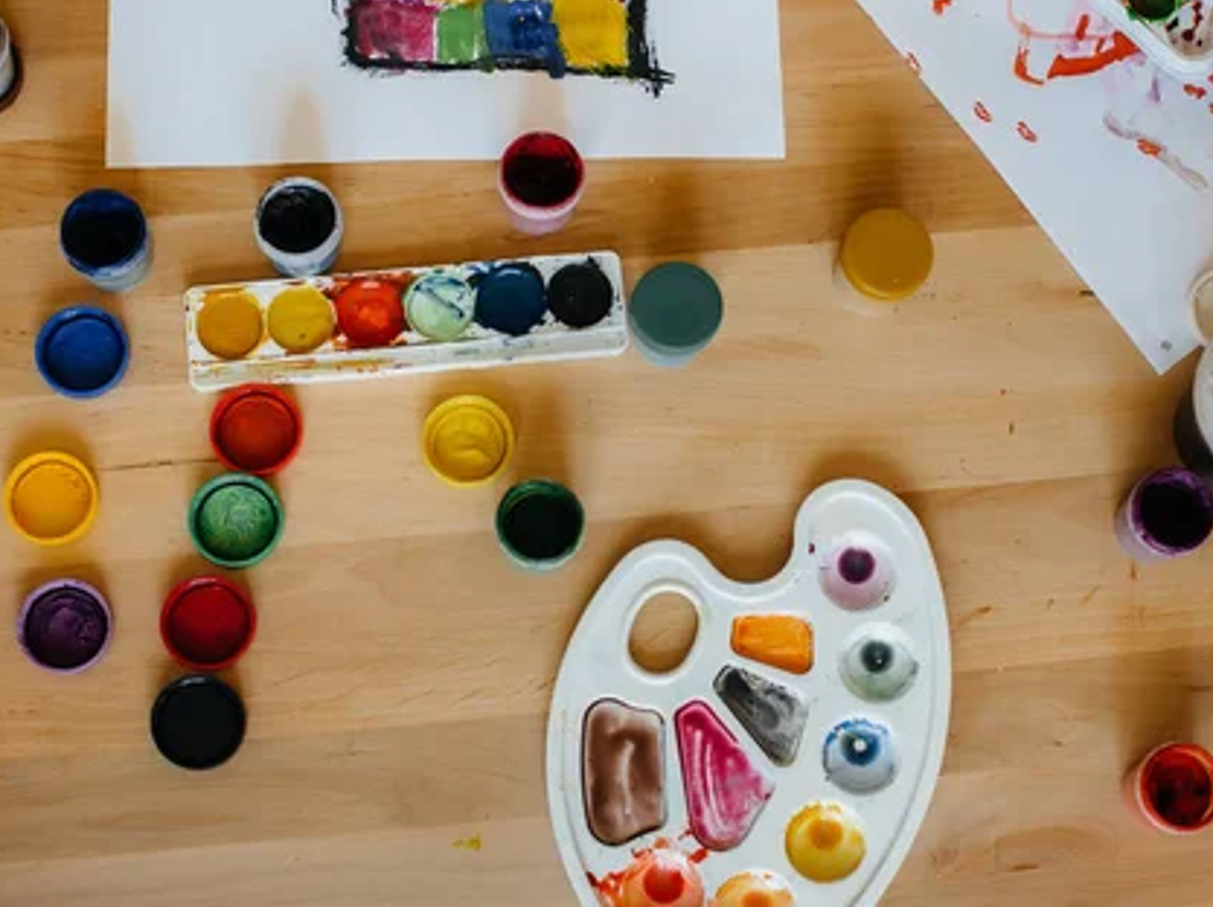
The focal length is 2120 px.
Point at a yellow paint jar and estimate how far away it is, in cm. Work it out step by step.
Location: (882, 260)
Edges: (847, 303), (914, 219)
Size in the image = √((914 − 847)² + (303 − 219)²) = 107 px
Real size ≈ 4.6 cm
Distance = focal length × real size / size in the image = 2120 × 4.6 / 107 = 91.1 cm
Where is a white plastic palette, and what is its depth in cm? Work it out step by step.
Location: (411, 341)
Edges: (190, 347), (621, 312)
Size in the image = √((621 − 190)² + (347 − 312)²) = 432 px
Real size ≈ 18.2 cm
Distance = focal length × real size / size in the image = 2120 × 18.2 / 432 = 89.3 cm
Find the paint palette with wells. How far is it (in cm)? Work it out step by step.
Location: (405, 318)
Edges: (190, 341), (621, 300)
Size in the image = √((621 − 190)² + (341 − 300)²) = 433 px
Real size ≈ 18.3 cm
Distance = focal length × real size / size in the image = 2120 × 18.3 / 433 = 89.6 cm
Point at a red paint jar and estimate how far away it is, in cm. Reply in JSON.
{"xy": [1176, 789], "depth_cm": 89.1}
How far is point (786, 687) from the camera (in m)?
0.891
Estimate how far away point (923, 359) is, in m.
0.925
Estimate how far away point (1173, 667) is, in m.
0.907
